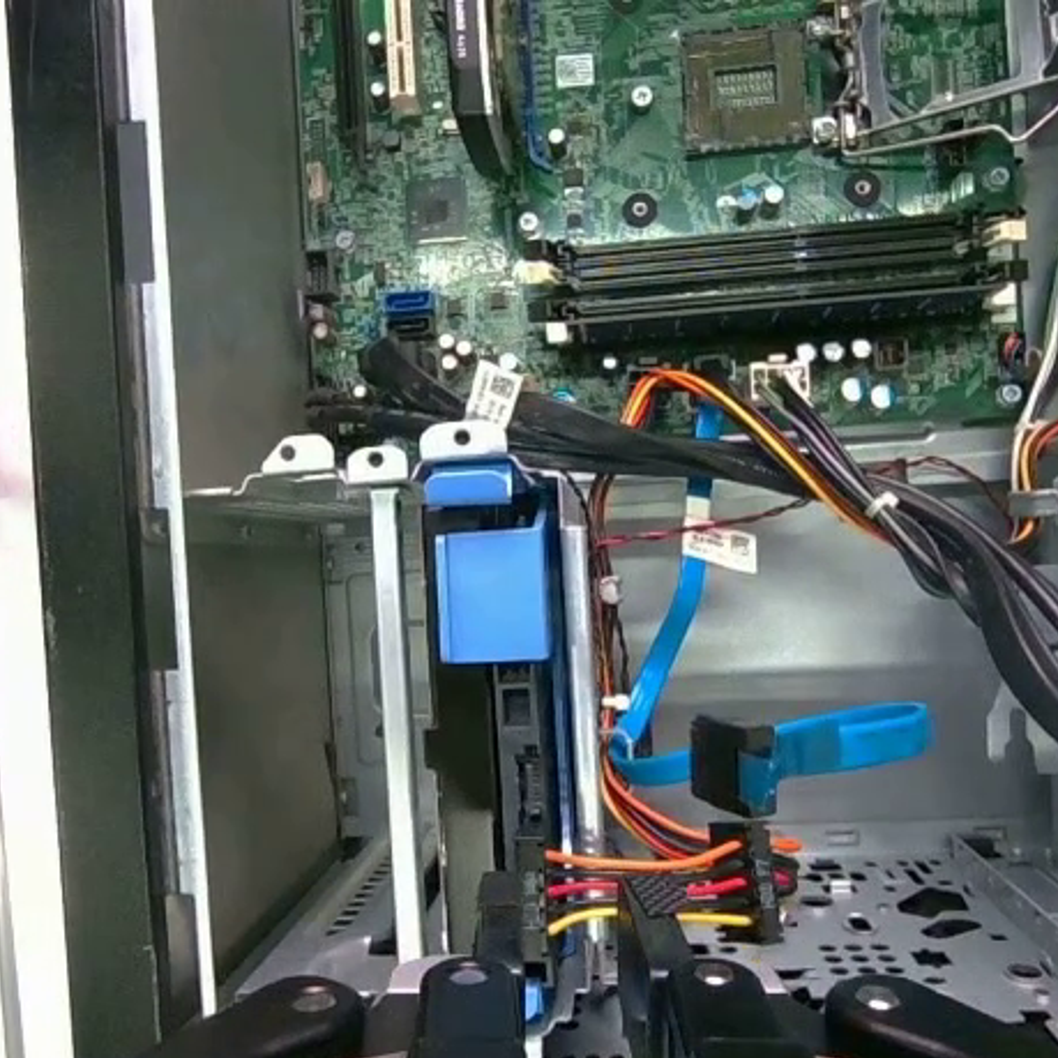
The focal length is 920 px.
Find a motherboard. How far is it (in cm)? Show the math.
Position in the image: (579, 194)
Edges: (305, 213), (1017, 213)
Apparent size = 1017 - 305 = 712 px
True size ~ 24.2 cm
Distance = focal length * true size / apparent size = 920 * 24.2 / 712 = 31.3 cm
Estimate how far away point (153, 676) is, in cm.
17.9
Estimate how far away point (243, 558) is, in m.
0.261
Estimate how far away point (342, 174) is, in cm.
32.9
